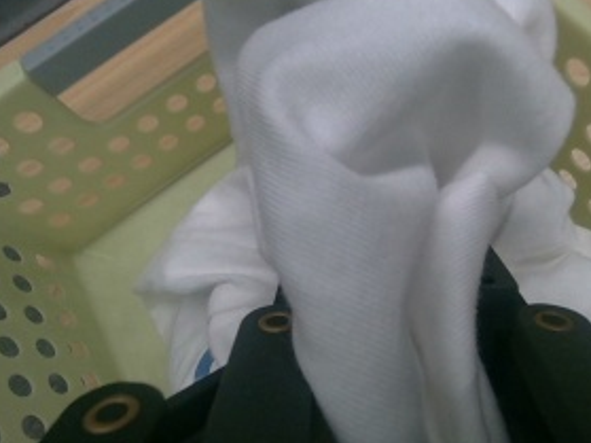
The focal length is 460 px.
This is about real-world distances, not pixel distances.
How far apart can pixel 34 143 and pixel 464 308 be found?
0.567ft

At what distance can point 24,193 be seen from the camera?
19.7cm

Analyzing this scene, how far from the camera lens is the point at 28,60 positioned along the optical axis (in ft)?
0.55

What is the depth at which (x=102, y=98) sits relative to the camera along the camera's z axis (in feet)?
0.88

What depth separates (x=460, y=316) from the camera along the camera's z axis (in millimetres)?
72

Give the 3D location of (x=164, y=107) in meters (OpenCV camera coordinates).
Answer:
(-0.054, -0.048, 0.198)

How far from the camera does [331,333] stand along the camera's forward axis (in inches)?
2.47

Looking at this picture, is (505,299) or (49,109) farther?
(49,109)

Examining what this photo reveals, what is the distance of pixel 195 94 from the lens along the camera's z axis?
20.2 centimetres

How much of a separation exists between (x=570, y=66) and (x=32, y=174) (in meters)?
0.20

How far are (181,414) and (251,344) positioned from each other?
0.01 meters

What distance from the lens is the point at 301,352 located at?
66mm

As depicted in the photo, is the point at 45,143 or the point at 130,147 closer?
the point at 45,143

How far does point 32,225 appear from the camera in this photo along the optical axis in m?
0.21

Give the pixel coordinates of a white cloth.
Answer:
(390, 181)

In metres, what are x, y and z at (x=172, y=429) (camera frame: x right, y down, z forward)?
(-0.017, 0.029, 0.067)

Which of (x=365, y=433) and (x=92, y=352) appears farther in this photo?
(x=92, y=352)

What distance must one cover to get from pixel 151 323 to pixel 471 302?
168mm
